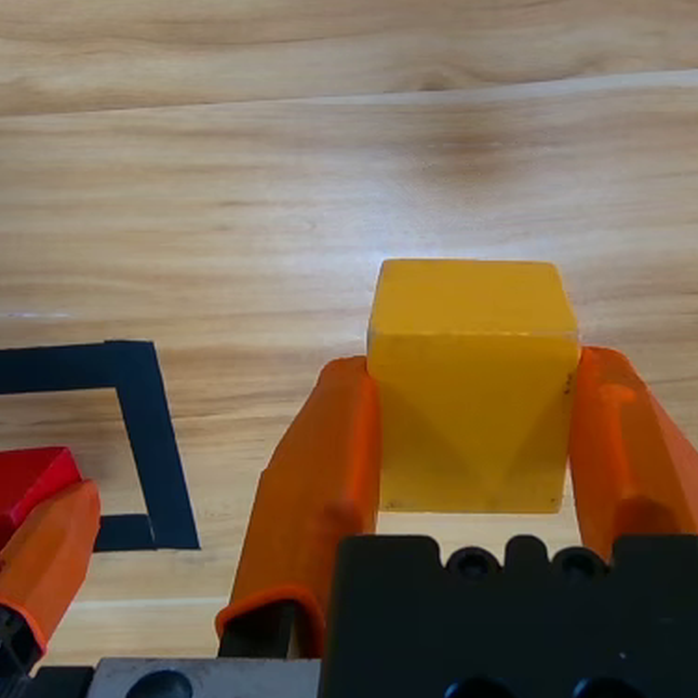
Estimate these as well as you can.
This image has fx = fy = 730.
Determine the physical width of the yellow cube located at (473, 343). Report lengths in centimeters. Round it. Maybe 4 centimeters.
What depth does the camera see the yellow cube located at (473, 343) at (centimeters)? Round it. 13 centimeters.
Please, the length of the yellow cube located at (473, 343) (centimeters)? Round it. I make the yellow cube located at (473, 343) about 5 centimeters.
